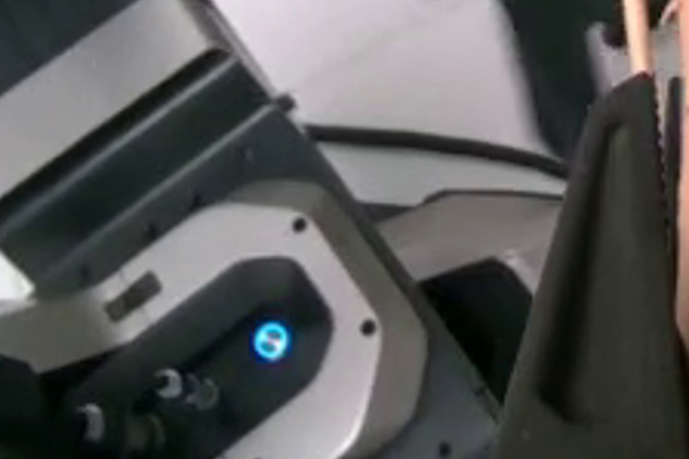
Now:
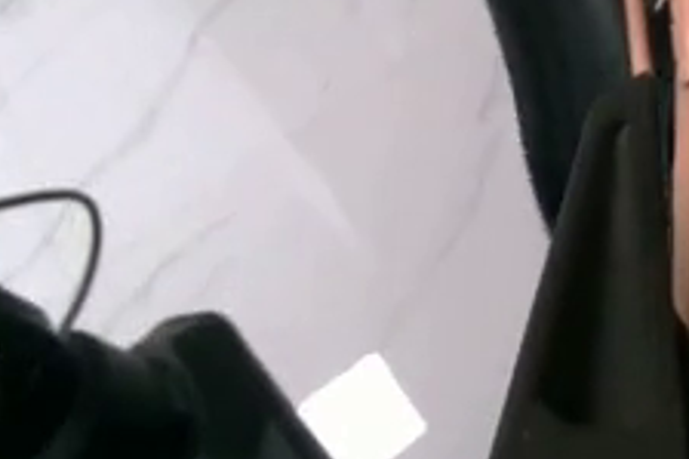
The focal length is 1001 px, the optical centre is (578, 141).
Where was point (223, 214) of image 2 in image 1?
out of view
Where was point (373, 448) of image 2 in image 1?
hidden
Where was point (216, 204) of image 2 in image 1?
out of view
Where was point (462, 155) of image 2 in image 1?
out of view
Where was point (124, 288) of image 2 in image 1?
out of view
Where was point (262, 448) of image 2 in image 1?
out of view
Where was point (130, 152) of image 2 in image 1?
out of view
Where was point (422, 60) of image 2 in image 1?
out of view
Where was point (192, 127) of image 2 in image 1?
out of view
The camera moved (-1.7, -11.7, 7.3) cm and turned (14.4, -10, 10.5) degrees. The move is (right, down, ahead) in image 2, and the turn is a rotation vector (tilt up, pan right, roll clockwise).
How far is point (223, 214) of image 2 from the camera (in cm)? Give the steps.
Same point in image 1: out of view, so can't triangulate
Estimated depth: about 168.5 cm
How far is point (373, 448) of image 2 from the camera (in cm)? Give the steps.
Same point in image 1: hidden, so can't triangulate
Estimated depth: about 131.3 cm
